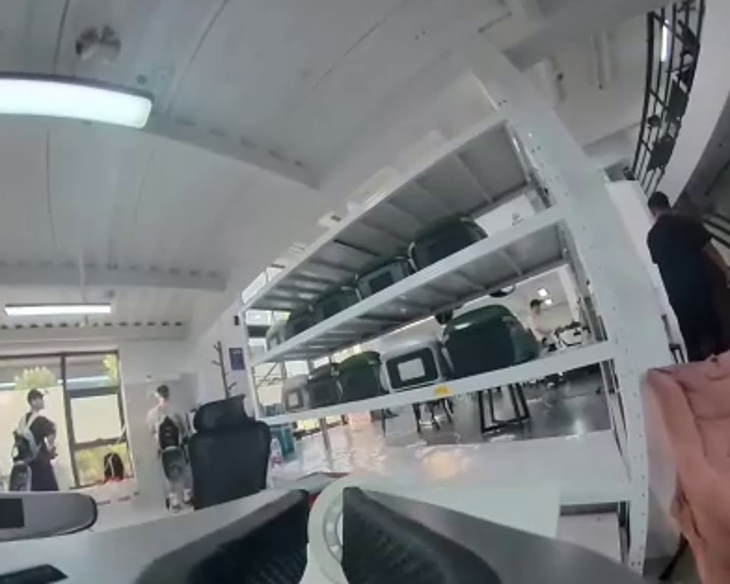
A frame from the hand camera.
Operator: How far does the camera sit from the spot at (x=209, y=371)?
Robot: 440.1 cm
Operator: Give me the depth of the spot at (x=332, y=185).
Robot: 243.3 cm
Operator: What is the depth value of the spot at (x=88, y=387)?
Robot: 306.2 cm
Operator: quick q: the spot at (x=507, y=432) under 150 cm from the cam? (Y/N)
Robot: N
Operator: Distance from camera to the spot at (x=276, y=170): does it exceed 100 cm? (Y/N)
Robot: Y
